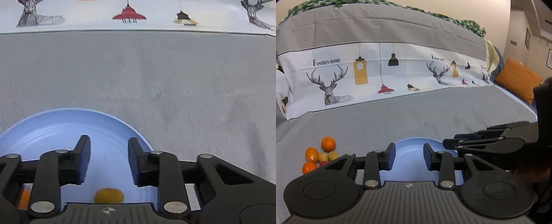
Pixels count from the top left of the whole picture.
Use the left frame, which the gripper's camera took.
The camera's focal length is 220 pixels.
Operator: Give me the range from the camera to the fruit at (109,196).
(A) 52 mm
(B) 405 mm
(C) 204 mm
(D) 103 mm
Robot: (C) 204 mm
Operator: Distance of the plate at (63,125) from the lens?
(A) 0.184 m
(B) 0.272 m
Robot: (B) 0.272 m
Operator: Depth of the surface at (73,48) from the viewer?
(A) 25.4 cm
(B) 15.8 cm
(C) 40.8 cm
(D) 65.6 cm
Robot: (C) 40.8 cm
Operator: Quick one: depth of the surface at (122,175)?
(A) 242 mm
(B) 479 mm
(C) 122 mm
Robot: (A) 242 mm
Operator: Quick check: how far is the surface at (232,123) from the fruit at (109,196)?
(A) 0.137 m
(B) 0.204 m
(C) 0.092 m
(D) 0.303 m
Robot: (B) 0.204 m
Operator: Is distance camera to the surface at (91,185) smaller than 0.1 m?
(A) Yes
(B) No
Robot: (B) No
